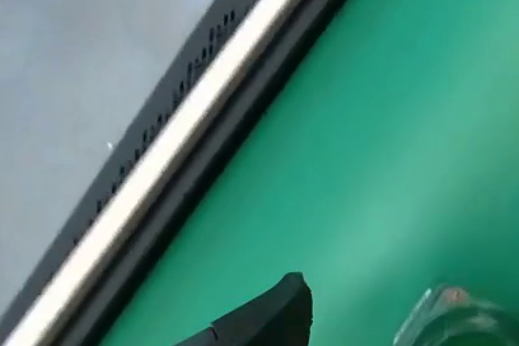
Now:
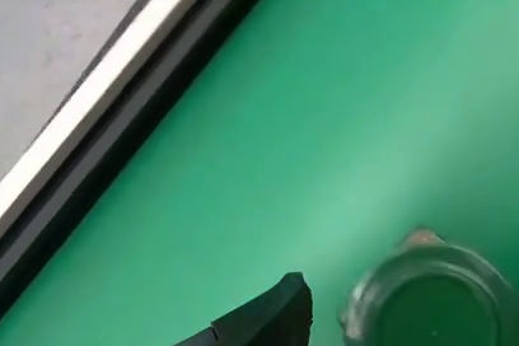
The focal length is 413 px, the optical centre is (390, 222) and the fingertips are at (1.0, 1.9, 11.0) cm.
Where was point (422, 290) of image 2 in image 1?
[461, 345]
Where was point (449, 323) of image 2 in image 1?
out of view
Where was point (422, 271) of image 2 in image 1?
[462, 329]
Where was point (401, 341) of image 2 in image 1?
out of view
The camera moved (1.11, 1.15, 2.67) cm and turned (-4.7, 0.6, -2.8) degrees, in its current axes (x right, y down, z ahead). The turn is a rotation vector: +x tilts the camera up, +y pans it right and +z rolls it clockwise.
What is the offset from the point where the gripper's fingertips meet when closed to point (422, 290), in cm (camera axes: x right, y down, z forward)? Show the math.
In image 1: (461, 345)
Lens distortion: small
Without the rotation = (461, 345) rotated by (4.7, -0.6, 2.8) degrees = (450, 312)
Parallax in x = 450 - 422 = 28 px
Pixels from centre = 450 - 390 = 60 px
Depth = (focal length * move right - pixels from centre * move ahead) / parallax = (413 * 1.11 - 60 * 2.67) / 28 = (458.43 - 160.2) / 28 = 298.23 / 28 = 10.7 cm
Right of the camera = (x - centre x) * depth / focal length = (422 - 390) * 10.7 / 413 = 0.8 cm
Down from the camera = (y - centre y) * depth / focal length = (290 - 222) * 10.7 / 413 = 1.8 cm
Offset = (right, down, depth) - fingertips = (0.8, 1.8, 10.7) - (1.0, 1.9, 11.0) = (-0.2, -0.1, -0.3) cm
Between the fingers? yes
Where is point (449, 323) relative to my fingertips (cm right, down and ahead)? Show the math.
In image 1: out of view, so can't triangulate
Depth: about 9.9 cm
Right of the camera = (x - centre x) * depth / focal length = (449 - 390) * 9.9 / 413 = 1.4 cm
Down from the camera = (y - centre y) * depth / focal length = (323 - 222) * 9.9 / 413 = 2.4 cm
Offset = (right, down, depth) - fingertips = (1.4, 2.4, 9.9) - (1.0, 1.9, 11.0) = (0.4, 0.5, -1.1) cm
Between the fingers? yes
